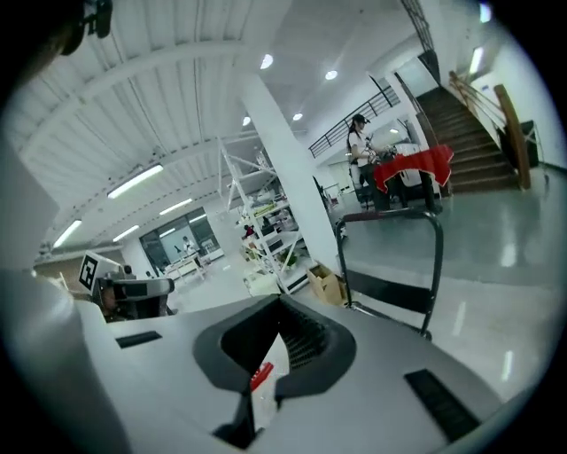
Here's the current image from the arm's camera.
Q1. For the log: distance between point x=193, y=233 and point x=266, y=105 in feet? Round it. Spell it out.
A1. Nineteen feet.

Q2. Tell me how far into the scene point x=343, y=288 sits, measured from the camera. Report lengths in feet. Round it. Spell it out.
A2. Four feet.

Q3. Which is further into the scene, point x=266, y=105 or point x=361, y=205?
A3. Point x=361, y=205.

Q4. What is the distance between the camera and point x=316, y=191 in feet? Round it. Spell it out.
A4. Four feet.

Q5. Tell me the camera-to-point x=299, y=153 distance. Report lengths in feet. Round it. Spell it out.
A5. Four feet.

